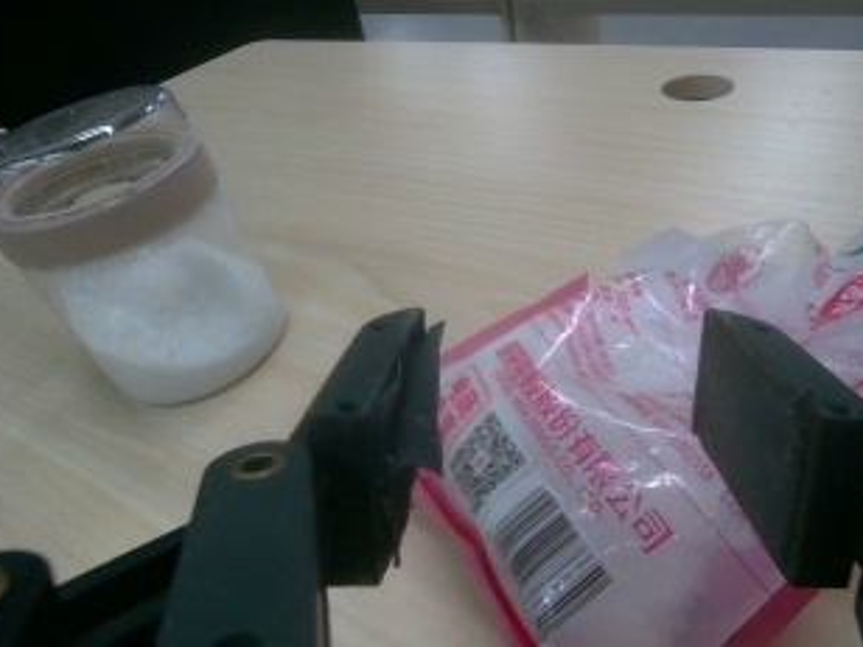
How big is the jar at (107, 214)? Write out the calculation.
Actual size ~ 12.4 cm
Endpoints: (52, 113), (204, 394)
Size in pixels = sqrt((204 - 52)**2 + (394 - 113)**2) = 319 px
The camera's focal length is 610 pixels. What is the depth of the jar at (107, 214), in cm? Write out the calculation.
Depth = focal length * actual size / size in pixels = 610 * 12.4 / 319 = 23.7 cm
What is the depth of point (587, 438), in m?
0.15
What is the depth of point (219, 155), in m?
0.47
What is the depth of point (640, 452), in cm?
14.1
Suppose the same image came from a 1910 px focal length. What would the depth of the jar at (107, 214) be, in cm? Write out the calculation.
Depth = focal length * actual size / size in pixels = 1910 * 12.4 / 319 = 74.2 cm
